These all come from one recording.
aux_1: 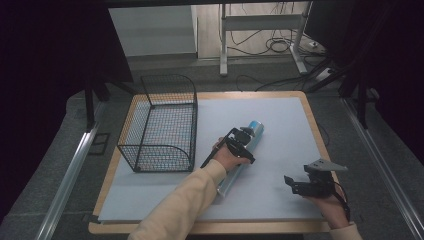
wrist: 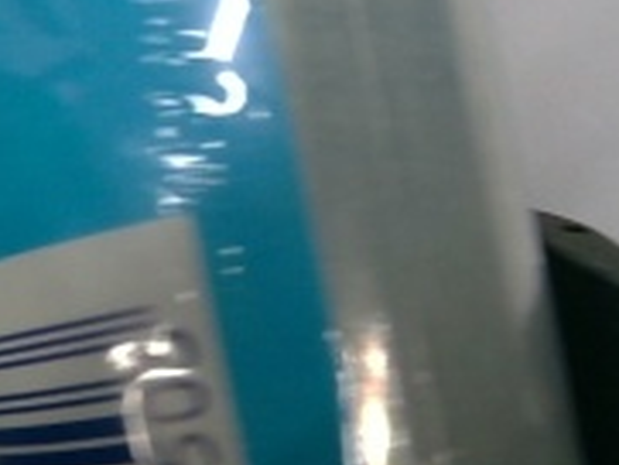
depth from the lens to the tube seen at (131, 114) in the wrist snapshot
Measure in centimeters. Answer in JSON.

{"estimate_cm": 5.8}

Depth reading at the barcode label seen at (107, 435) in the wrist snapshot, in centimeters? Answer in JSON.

{"estimate_cm": 5.9}

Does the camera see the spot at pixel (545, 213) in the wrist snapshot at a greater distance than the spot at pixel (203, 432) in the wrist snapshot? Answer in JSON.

{"estimate": true}

